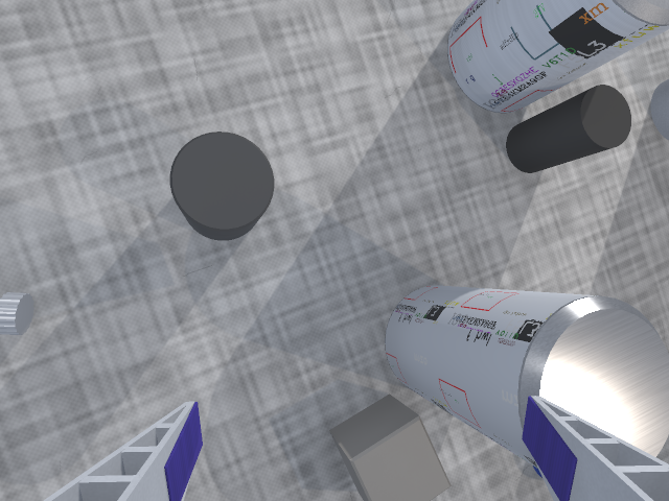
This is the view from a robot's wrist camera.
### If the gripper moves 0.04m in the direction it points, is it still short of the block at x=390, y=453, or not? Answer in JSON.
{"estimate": true}

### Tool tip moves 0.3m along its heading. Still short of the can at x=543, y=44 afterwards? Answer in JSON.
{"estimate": false}

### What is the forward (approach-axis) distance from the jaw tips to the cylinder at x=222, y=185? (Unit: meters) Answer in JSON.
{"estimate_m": 0.069}

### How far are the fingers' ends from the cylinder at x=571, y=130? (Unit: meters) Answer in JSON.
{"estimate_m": 0.197}

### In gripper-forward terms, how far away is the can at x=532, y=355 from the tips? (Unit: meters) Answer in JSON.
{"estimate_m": 0.013}

